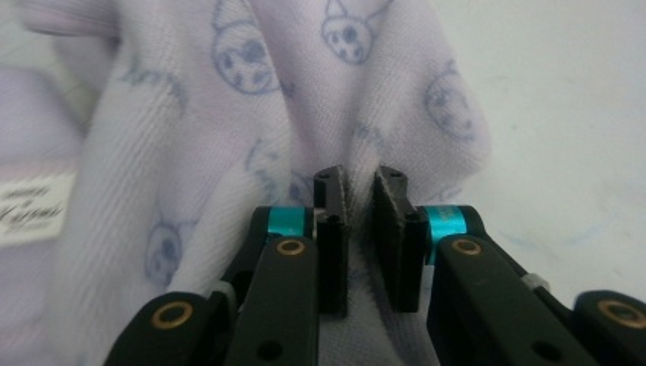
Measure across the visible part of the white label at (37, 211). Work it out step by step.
Actual size ≈ 2.1 cm
Opposite edges: (33, 179), (41, 240)
Size in the image = sqrt((41 - 33)^2 + (240 - 179)^2) = 62 px
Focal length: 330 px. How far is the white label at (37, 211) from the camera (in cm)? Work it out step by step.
Depth = focal length * actual size / size in the image = 330 * 2.1 / 62 = 11.2 cm
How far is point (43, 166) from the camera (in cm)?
11.4
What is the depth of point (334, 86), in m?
0.124
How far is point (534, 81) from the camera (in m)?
0.153
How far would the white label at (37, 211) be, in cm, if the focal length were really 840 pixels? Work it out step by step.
Depth = focal length * actual size / size in the image = 840 * 2.1 / 62 = 28.5 cm
